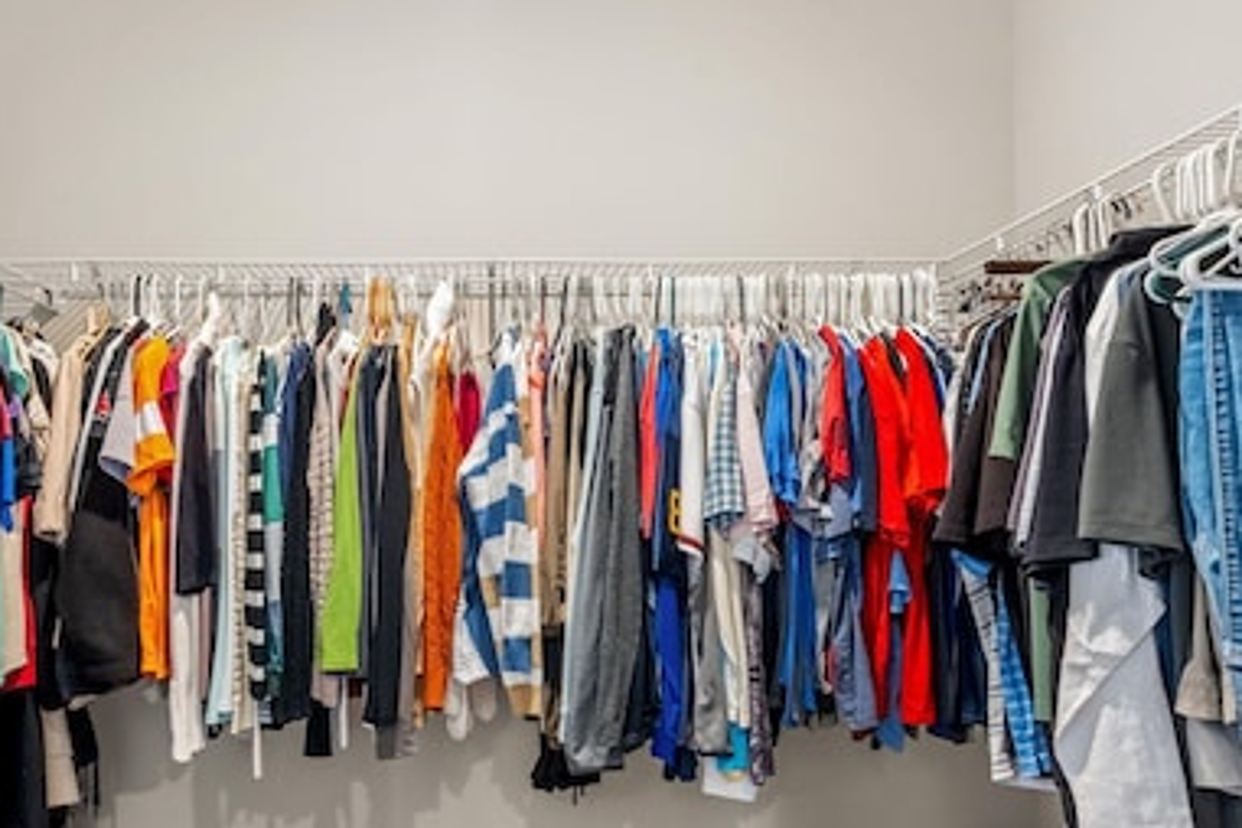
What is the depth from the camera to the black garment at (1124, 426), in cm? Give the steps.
Edges: (1132, 267), (1132, 548)
Physical size across the view ~ 38.8 cm
Apparent size = 548 - 267 = 281 px
Focal length ~ 940 px
Depth = focal length * physical size / apparent size = 940 * 38.8 / 281 = 129.8 cm
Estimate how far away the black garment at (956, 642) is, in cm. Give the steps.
Edges: (950, 547), (955, 742)
Physical size across the view ~ 39.1 cm
Apparent size = sqrt((955 - 950)**2 + (742 - 547)**2) = 195 px
Depth = focal length * physical size / apparent size = 940 * 39.1 / 195 = 188.5 cm
